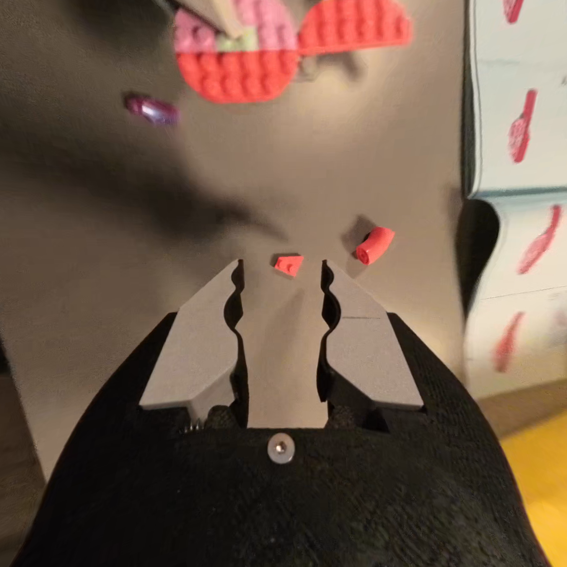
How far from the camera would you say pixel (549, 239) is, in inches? 7.4 inches
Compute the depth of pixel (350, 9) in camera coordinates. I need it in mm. 93 millimeters
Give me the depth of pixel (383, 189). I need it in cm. 17.9 centimeters
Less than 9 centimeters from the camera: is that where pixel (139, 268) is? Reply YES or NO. NO
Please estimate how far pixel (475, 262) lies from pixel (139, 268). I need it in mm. 260 millimeters
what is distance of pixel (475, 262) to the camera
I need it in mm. 203 millimeters
